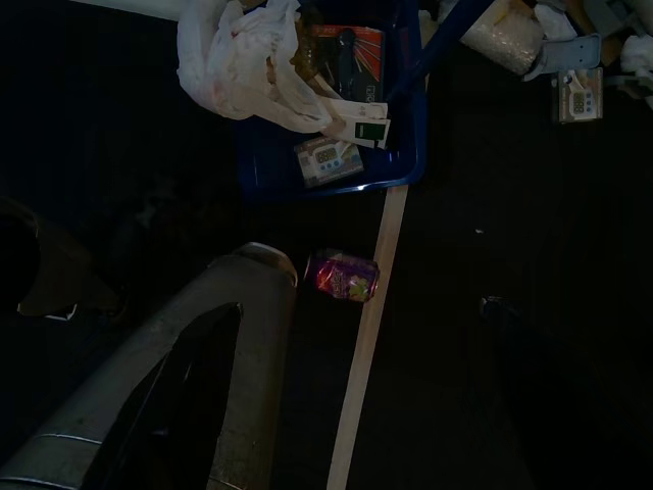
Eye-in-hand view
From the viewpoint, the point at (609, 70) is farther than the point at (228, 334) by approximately 492 millimetres.
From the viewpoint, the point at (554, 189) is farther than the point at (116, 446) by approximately 552 millimetres.
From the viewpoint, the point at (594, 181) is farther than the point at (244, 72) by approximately 117 millimetres.
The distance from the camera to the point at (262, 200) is 617 millimetres.
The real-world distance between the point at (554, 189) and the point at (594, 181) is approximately 62 millimetres.
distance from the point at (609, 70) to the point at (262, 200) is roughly 547 millimetres
